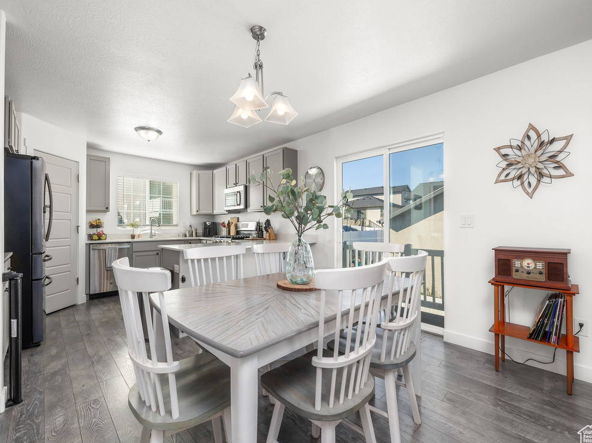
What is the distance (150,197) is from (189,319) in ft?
16.1

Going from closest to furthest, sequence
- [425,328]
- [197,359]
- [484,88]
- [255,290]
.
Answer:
[197,359] < [255,290] < [484,88] < [425,328]

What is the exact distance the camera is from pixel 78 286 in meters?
4.02

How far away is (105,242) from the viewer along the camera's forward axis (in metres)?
4.36

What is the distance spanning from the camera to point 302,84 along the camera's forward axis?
261 centimetres

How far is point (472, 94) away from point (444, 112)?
0.86ft

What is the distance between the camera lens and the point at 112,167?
193 inches

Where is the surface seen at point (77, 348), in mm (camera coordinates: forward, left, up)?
(2564, 1995, -1160)

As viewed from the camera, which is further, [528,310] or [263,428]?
[528,310]

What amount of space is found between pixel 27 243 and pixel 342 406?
2.94m

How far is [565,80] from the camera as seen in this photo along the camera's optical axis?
2088mm

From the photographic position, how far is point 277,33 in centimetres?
191

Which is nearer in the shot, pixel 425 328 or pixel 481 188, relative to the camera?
pixel 481 188

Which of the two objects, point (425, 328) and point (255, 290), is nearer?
point (255, 290)

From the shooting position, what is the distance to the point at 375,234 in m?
3.43

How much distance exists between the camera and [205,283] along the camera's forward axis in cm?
184

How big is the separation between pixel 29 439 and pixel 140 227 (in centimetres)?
417

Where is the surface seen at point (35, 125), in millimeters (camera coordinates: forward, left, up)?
(3421, 3169, 1175)

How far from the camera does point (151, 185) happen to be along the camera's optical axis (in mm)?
5374

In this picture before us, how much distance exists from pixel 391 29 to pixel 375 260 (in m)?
1.76

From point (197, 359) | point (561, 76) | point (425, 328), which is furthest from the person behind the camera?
point (425, 328)

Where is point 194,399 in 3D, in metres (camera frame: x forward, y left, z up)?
(1.07, 0.39, -0.68)

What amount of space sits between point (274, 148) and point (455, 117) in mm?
2773
